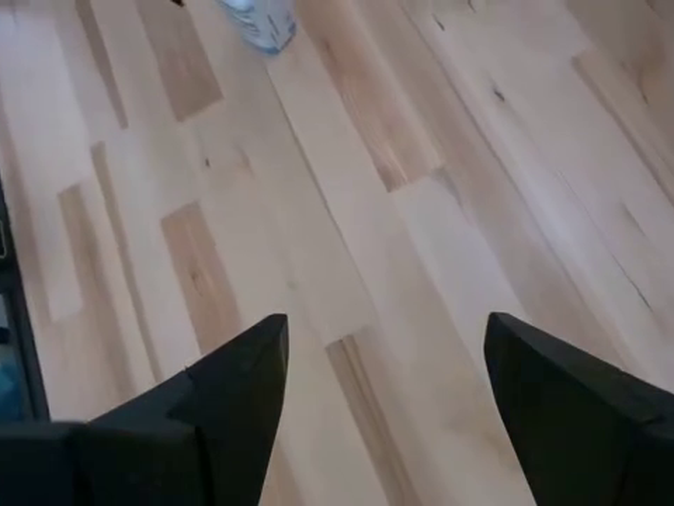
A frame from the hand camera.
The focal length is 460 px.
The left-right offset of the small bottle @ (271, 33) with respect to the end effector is 0.073 metres to the left.
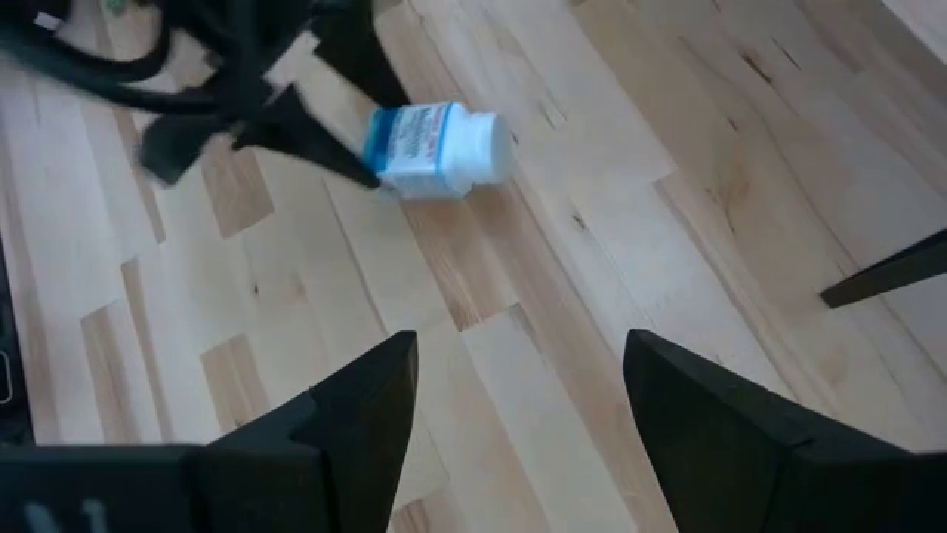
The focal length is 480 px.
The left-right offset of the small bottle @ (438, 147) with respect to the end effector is 0.034 metres to the left.
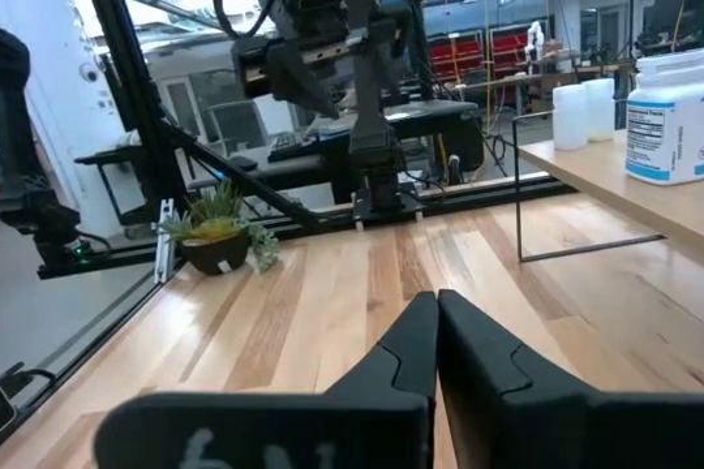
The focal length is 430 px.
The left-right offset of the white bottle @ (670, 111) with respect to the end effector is 0.168 metres to the right.
